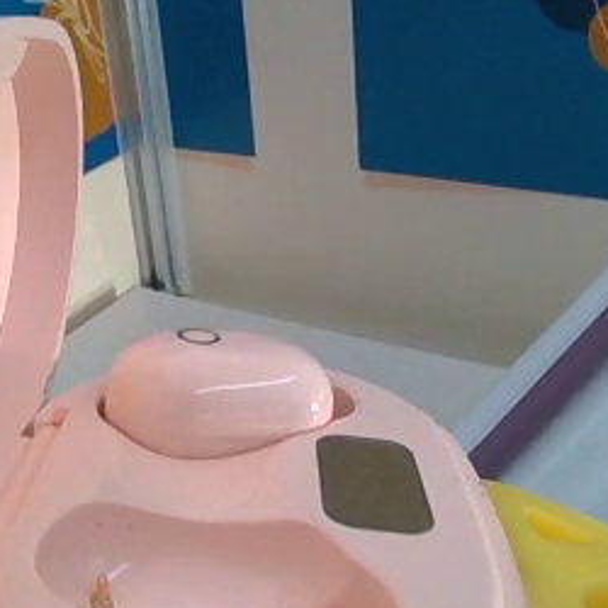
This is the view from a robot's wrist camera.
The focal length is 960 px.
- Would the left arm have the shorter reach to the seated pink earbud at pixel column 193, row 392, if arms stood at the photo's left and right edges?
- Yes.
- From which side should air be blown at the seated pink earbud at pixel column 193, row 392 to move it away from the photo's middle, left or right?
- Right.
